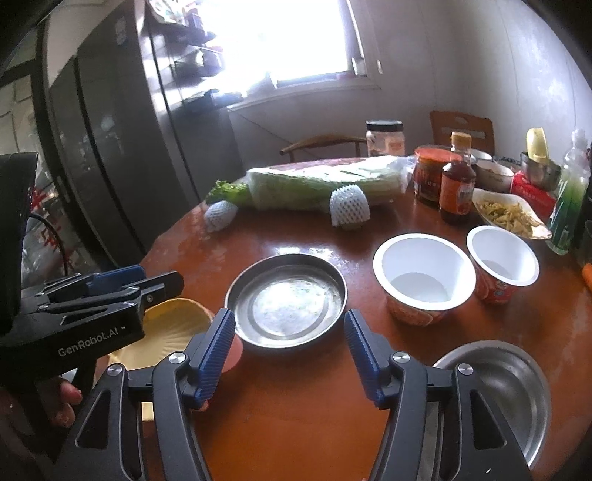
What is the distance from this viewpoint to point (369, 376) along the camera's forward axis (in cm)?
7.4

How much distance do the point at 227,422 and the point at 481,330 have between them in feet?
0.895

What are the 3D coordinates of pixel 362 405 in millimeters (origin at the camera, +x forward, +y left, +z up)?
(156, -59, -129)

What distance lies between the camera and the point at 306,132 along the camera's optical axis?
122.0 centimetres

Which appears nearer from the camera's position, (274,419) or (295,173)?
(274,419)

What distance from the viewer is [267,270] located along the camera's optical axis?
0.991 feet

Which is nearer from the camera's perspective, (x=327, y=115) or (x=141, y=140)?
(x=141, y=140)

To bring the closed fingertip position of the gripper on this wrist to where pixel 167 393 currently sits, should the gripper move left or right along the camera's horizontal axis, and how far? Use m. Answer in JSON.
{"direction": "left", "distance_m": 0.041}

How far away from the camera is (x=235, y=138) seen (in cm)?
125.8

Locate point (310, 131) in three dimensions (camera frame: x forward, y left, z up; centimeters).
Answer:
(121.4, -11.0, 72.1)

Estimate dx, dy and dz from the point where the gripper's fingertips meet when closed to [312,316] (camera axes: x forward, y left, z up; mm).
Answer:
(112, -21, -32)

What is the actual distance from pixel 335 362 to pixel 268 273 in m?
0.148

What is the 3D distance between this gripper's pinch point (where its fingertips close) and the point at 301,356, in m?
0.102

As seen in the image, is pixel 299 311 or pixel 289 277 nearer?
pixel 299 311

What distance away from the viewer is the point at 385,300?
23.9 cm

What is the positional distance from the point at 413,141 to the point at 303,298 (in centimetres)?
133.8

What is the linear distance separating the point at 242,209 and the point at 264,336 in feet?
1.070

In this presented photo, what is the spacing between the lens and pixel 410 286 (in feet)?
0.796

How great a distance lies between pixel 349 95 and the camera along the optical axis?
3.428ft

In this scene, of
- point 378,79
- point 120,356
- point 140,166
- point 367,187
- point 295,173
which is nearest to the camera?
point 120,356

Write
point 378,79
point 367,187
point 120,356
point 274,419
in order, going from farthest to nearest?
1. point 378,79
2. point 367,187
3. point 120,356
4. point 274,419

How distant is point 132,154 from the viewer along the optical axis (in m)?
0.739

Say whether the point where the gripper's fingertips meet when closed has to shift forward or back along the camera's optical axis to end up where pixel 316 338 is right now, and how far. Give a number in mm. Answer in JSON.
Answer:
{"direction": "forward", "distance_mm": 69}

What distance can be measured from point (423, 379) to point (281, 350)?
15.5cm

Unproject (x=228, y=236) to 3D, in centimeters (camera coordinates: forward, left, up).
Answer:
(41.5, 12.0, 3.2)

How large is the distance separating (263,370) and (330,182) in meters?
0.292

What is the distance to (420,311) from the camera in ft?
0.577
